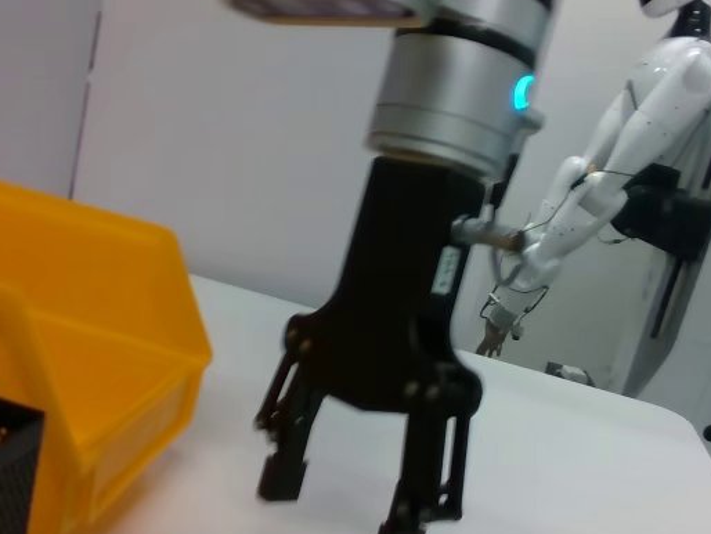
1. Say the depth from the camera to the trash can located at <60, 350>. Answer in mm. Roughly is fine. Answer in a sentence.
That's 450 millimeters.
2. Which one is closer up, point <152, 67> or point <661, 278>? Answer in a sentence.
Point <152, 67> is the nearer one.
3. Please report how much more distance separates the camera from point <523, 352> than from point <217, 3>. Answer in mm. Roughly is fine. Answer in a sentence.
Point <523, 352> is farther by 1832 millimeters.
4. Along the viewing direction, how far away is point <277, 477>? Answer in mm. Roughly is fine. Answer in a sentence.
That's 371 millimeters.
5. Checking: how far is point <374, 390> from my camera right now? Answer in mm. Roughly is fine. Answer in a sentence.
Point <374, 390> sits about 337 millimeters away.
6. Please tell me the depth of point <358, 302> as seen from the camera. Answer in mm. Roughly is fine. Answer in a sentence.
Point <358, 302> sits about 346 millimeters away.
